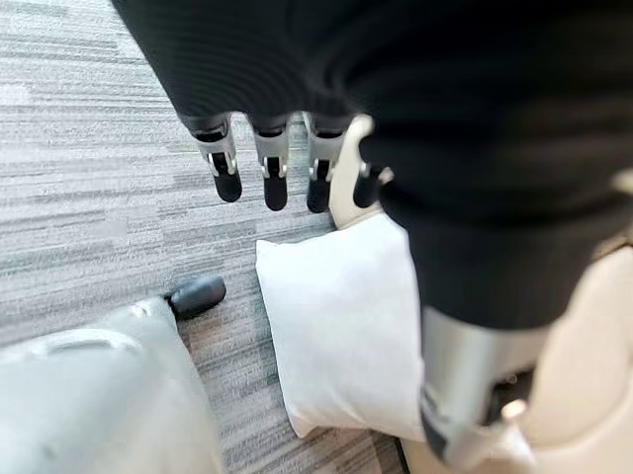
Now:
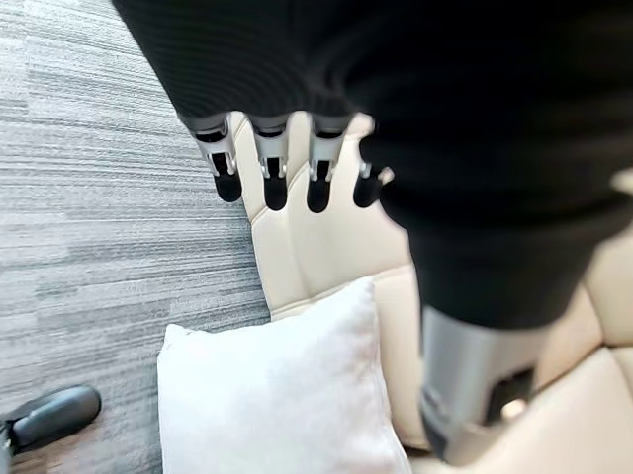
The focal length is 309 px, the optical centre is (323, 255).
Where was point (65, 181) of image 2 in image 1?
[160, 117]
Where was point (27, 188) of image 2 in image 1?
[132, 124]
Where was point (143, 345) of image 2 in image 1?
[241, 256]
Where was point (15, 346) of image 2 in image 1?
[151, 254]
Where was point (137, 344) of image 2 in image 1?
[237, 255]
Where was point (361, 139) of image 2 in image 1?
on the gripper
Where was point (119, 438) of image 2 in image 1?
[235, 323]
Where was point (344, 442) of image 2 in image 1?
hidden
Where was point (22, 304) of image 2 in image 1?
[149, 222]
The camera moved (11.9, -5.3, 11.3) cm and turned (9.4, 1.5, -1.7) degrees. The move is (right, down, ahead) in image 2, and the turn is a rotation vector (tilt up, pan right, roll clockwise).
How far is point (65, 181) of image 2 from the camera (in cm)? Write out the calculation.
In image 1: (160, 117)
Lens distortion: small
Corrected for the turn = (160, 117) rotated by (-9.4, -1.5, 1.7) degrees = (163, 168)
Shift in x = 163 − 65 = 98 px
Pixels from centre = 163 − 323 = -160 px
Depth = (focal length × move right − pixels from centre × move ahead) ÷ shift = (309 × 11.9 − (-160) × 11.3) ÷ 98 = (3677.1 − (-1808)) ÷ 98 = 5485.1 ÷ 98 = 56.0 cm
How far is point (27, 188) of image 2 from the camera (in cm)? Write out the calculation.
In image 1: (132, 124)
Lens distortion: small
Corrected for the turn = (132, 124) rotated by (-9.4, -1.5, 1.7) degrees = (135, 173)
Shift in x = 135 − 27 = 108 px
Pixels from centre = 135 − 323 = -188 px
Depth = (focal length × move right − pixels from centre × move ahead) ÷ shift = (309 × 11.9 − (-188) × 11.3) ÷ 108 = (3677.1 − (-2124.4)) ÷ 108 = 5801.5 ÷ 108 = 53.7 cm
